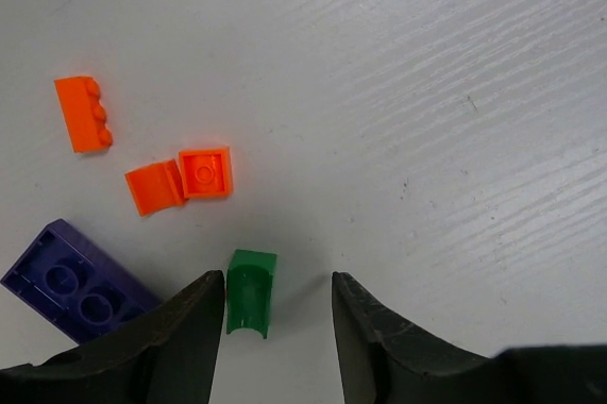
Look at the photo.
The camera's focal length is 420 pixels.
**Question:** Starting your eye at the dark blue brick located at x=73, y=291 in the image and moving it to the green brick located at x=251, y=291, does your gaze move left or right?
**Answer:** right

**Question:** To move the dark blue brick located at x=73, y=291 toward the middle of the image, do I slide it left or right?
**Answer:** right

